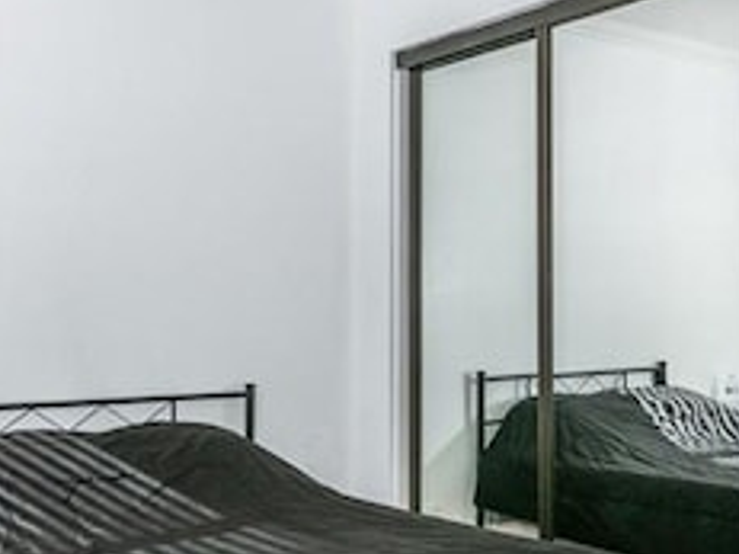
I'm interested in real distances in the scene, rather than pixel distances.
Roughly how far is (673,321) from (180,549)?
65.8 inches

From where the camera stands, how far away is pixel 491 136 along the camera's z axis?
3.83 meters

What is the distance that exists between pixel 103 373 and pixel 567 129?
175 centimetres

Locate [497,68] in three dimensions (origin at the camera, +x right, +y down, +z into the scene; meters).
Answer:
(0.43, -0.73, 3.81)

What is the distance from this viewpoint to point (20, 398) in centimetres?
313

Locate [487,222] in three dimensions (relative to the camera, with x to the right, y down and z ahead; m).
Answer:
(0.40, -0.19, 3.83)

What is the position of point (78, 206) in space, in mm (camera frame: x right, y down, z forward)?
(-987, -237, 3318)

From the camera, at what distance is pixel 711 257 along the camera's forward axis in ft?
10.3

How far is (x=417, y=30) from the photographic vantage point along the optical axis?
3.97 metres

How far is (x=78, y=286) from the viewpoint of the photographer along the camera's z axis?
3.30 meters

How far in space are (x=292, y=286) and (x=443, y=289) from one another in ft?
1.88

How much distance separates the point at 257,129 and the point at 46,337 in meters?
1.18

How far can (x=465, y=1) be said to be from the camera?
12.5 ft

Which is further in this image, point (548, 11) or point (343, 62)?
point (343, 62)

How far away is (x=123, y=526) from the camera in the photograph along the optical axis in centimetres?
250

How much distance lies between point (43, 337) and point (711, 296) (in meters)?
2.04

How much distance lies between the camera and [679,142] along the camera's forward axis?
3264 millimetres

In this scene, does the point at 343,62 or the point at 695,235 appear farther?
the point at 343,62

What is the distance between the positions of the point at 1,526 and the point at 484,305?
2056mm

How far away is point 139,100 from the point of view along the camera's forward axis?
11.5 feet
